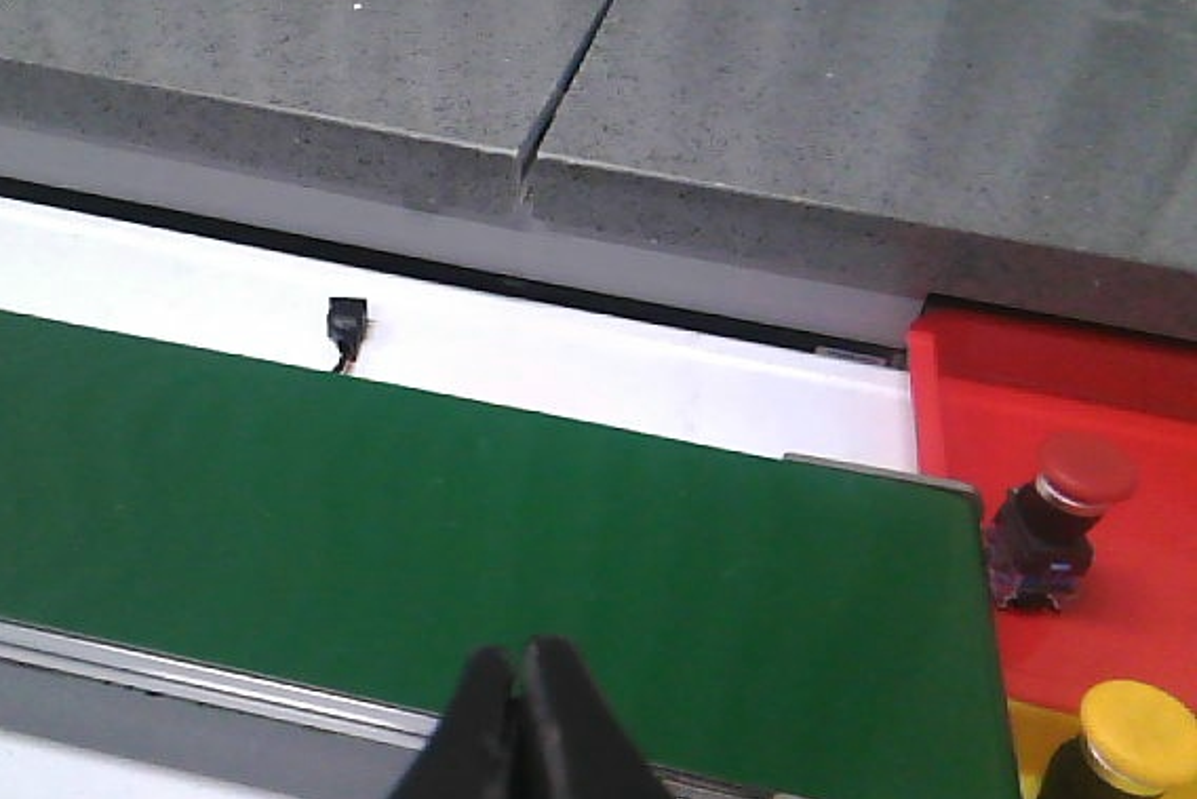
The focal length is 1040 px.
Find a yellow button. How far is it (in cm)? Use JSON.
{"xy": [1139, 728], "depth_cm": 32.9}
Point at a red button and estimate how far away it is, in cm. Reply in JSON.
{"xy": [1086, 466], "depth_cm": 41.5}
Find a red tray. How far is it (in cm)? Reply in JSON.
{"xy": [997, 380], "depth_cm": 56.8}
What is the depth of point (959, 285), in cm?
53.1
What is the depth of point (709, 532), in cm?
38.8
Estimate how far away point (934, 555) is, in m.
0.388
